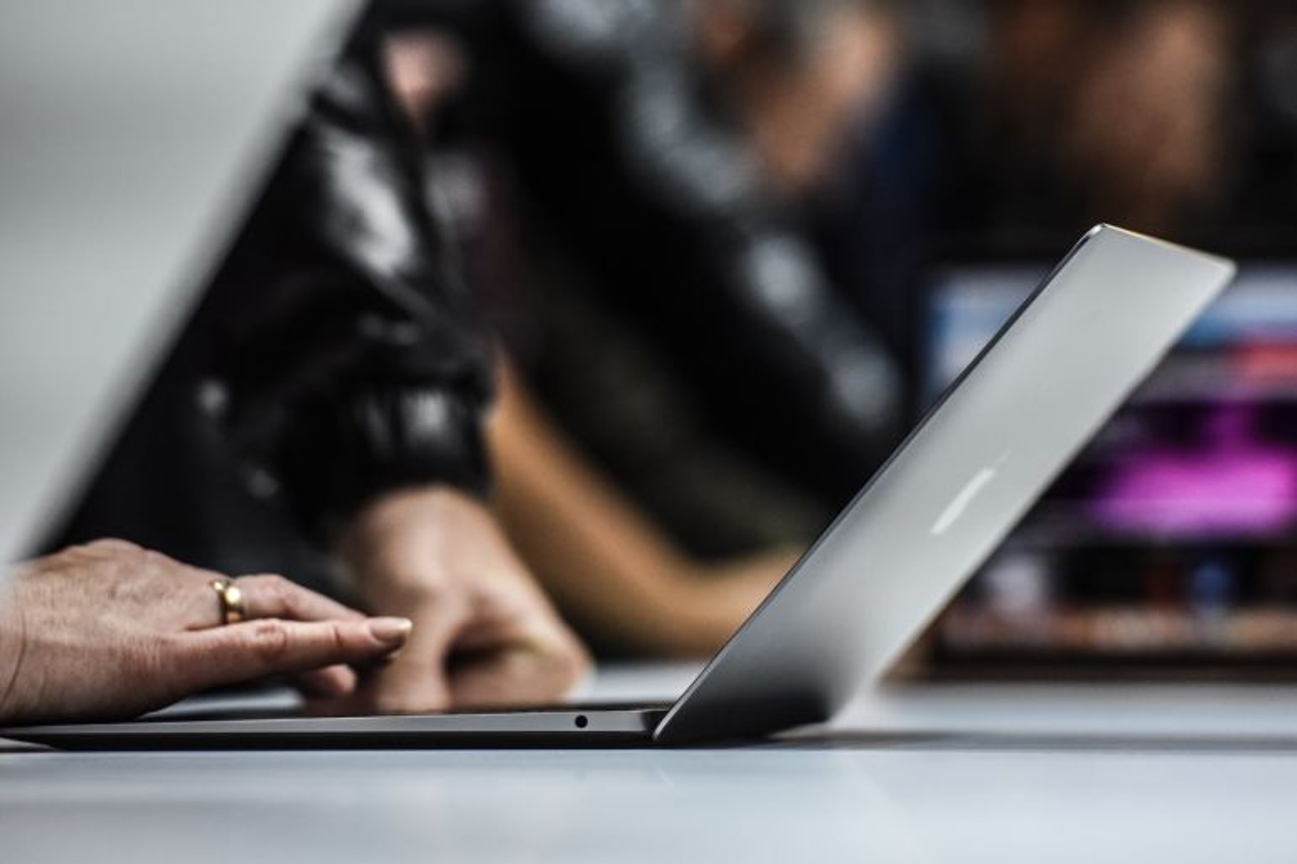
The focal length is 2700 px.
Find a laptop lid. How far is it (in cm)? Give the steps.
Location: (954, 484)
Edge pixels: (676, 741), (1176, 246)
Size in pixels = sqrt((1176 - 676)^2 + (741 - 246)^2) = 704 px
True size: about 20.5 cm
Depth = focal length * true size / size in pixels = 2700 * 20.5 / 704 = 78.6 cm
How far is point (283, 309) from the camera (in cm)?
98.3
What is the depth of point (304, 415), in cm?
101.6
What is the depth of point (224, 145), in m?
0.605
